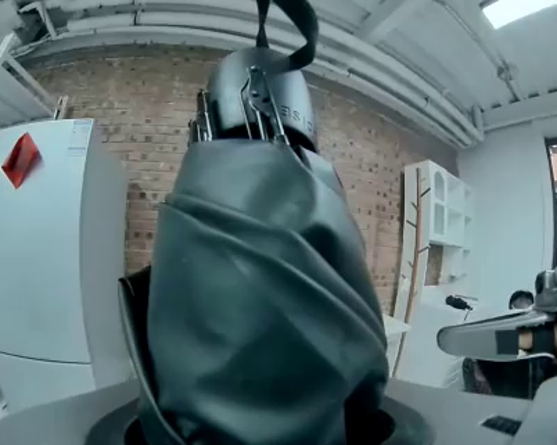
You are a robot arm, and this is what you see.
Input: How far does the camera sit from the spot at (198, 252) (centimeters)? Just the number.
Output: 5.9
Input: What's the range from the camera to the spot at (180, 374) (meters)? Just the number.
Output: 0.049
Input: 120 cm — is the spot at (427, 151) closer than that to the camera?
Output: no
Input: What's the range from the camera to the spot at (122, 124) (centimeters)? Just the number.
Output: 102.8
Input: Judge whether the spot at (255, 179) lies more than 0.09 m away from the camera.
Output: no
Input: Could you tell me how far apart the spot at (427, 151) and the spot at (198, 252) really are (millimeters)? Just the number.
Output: 2777
